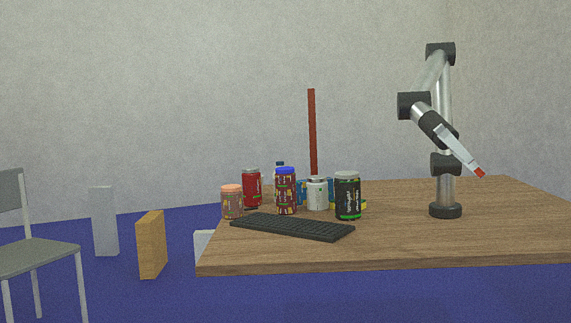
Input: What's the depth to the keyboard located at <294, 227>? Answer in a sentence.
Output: It's roughly 1.34 m from the lens.
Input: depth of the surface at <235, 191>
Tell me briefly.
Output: Depth: 1.50 m.
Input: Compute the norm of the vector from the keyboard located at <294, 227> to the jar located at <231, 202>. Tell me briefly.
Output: Estimated: 0.25 m.
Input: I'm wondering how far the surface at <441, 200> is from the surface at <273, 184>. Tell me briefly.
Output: Around 0.59 m.
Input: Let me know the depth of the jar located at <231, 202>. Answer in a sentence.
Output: Its depth is about 1.49 m.
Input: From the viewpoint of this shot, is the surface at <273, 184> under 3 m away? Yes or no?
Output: Yes
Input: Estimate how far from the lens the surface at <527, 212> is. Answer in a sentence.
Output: The depth is 1.43 m.
